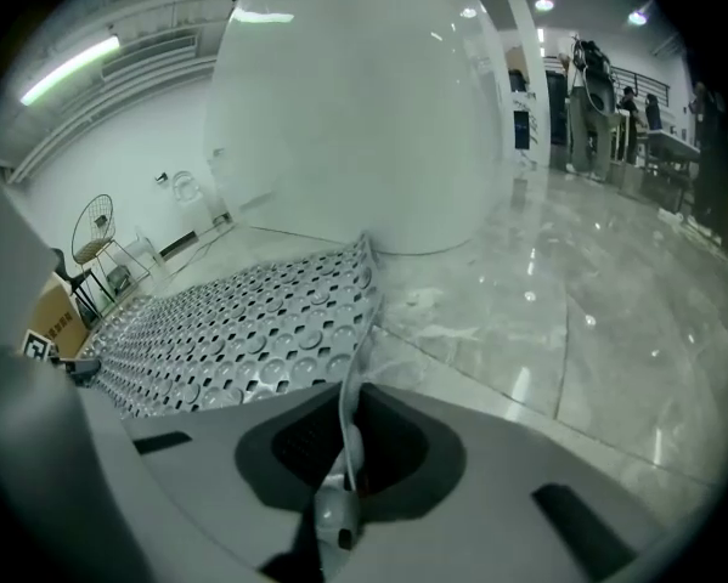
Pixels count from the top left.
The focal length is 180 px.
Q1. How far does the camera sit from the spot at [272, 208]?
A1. 45.1 cm.

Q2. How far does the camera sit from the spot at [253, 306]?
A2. 15.5 cm.

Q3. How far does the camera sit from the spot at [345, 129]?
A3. 17.2 cm.

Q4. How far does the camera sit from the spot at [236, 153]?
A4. 42.5 cm.

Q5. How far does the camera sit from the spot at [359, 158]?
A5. 18.8 cm.

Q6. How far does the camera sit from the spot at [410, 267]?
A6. 21.5 cm.

